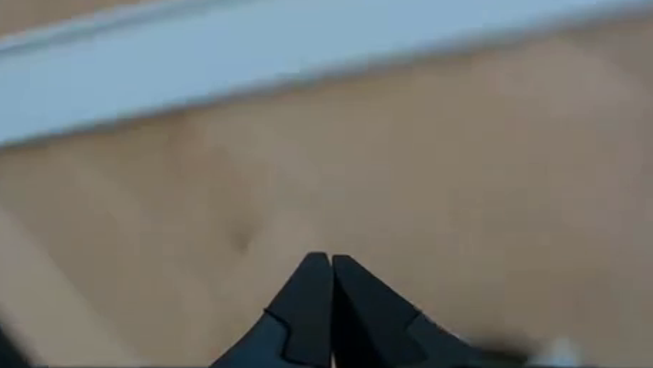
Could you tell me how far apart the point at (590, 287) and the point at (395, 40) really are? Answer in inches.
I get 4.8 inches.
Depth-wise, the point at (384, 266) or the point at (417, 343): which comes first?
Pretty sure it's the point at (417, 343).
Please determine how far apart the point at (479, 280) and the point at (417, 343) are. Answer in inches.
Estimated: 4.9 inches.
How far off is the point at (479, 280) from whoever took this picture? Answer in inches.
It's 7.1 inches away.
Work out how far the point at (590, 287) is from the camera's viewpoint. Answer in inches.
Somewhere near 7.0 inches.
